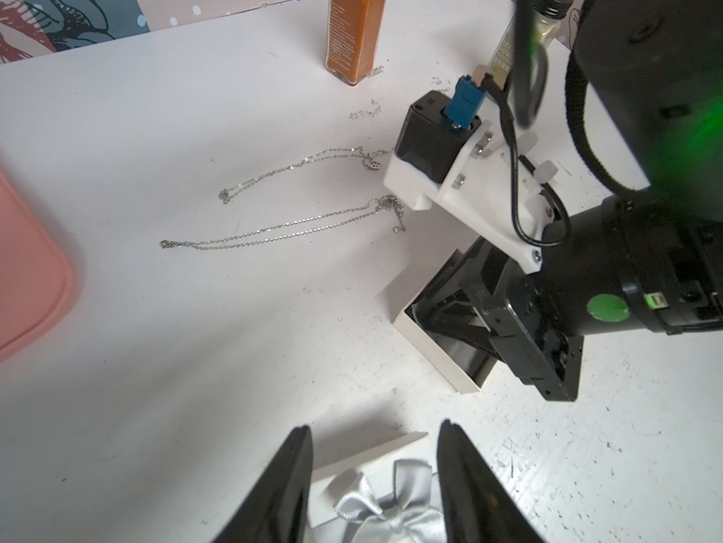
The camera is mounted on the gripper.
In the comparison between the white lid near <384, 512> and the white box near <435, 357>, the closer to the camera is the white lid.
